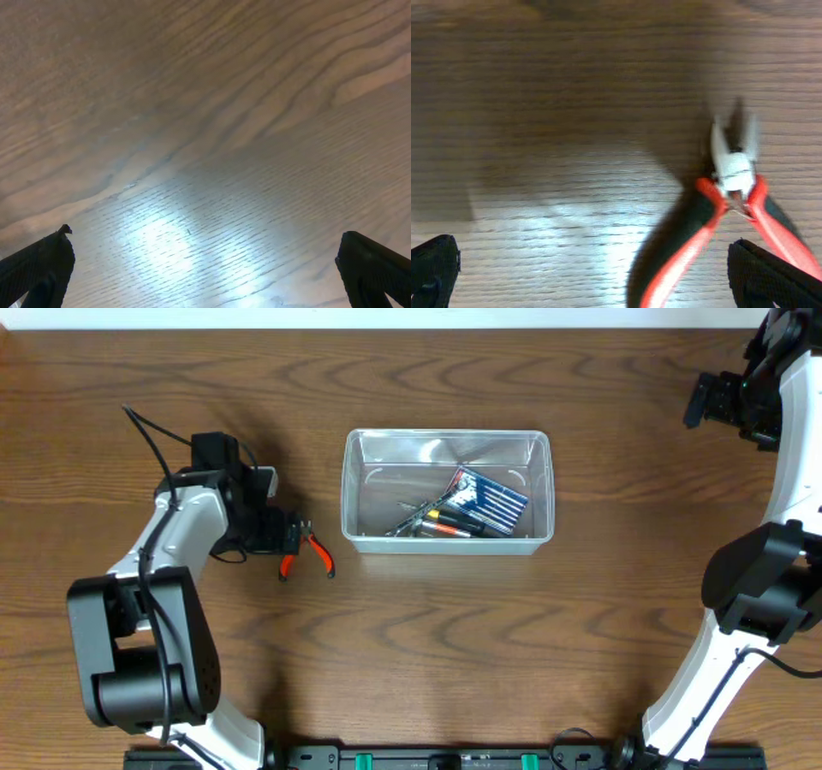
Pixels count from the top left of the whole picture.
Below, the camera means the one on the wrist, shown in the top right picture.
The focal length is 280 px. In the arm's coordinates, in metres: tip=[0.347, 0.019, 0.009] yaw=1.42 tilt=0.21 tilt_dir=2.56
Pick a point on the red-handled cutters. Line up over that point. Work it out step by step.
Red-handled cutters: pixel (738, 174)
Where the gripper would land: (587, 222)
Gap right in the image ≈ 0.055 m
Gap up in the image ≈ 0.024 m
Image right, in the arm's axes = (cos(yaw), sin(yaw)) = (cos(1.42), sin(1.42)) = (0.150, 0.989)
Image up, in the arm's axes = (-sin(yaw), cos(yaw)) = (-0.989, 0.150)
Move = gap right · image right + gap up · image up = 0.055 · (0.150, 0.989) + 0.024 · (-0.989, 0.150) = (-0.015, 0.058) m
Goal = tip + move = (0.347, 0.019) + (-0.015, 0.058) = (0.332, 0.077) m
Length of the move = √((-0.015)² + 0.058²) = 0.060 m
Lined up before moving (within 0.02 m)? 0.060 ≥ 0.02, so no
